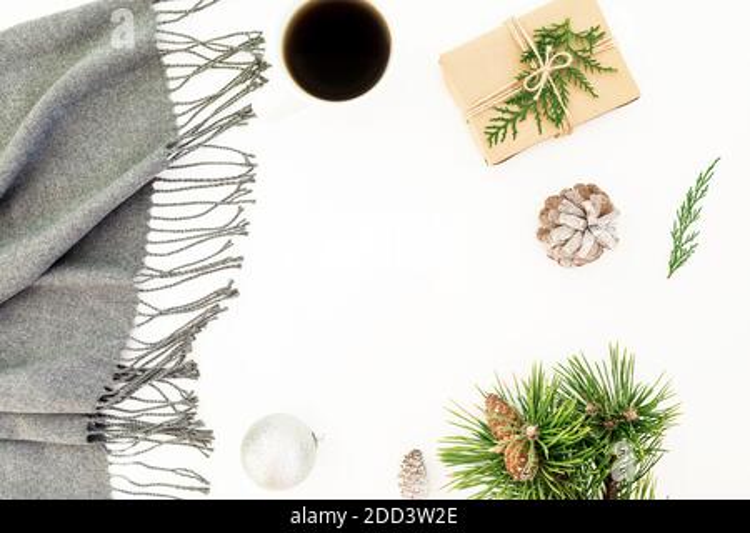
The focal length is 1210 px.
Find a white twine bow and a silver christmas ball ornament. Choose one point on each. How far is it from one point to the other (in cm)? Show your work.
White twine bow: pixel (547, 72), depth ~ 88.1 cm
Silver christmas ball ornament: pixel (279, 452), depth ~ 88.2 cm
Difference across the image ~ 34.0 cm
Depth difference = 88.2 - 88.1 = 0.1 cm
Straight-line distance = sqrt(difference across the image**2 + depth difference**2) = sqrt(34.0**2 + 0.1**2) = 34.0 cm
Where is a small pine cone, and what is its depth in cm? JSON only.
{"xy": [579, 225], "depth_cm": 88.2}
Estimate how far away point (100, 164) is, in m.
0.94
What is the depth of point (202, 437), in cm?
93.8
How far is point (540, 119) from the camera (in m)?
0.89
